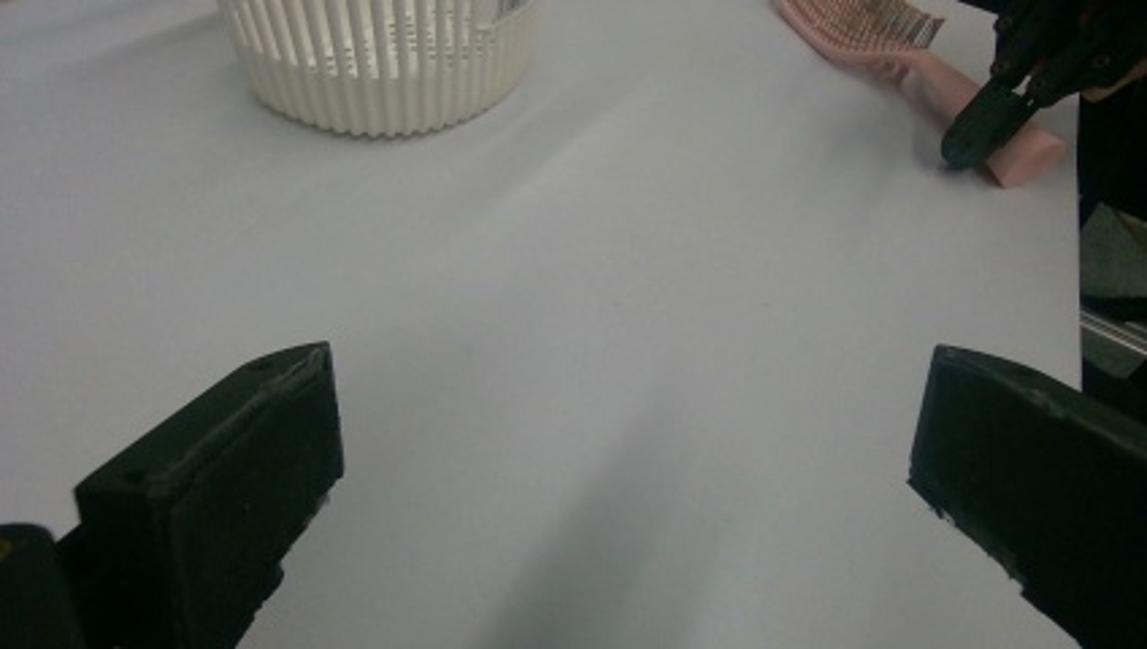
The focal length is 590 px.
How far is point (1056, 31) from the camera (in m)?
0.28
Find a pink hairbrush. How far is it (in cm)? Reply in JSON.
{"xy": [950, 71], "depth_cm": 36.2}
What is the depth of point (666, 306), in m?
0.23
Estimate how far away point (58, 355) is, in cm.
18.0
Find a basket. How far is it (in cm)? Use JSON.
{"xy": [380, 60], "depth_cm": 23.0}
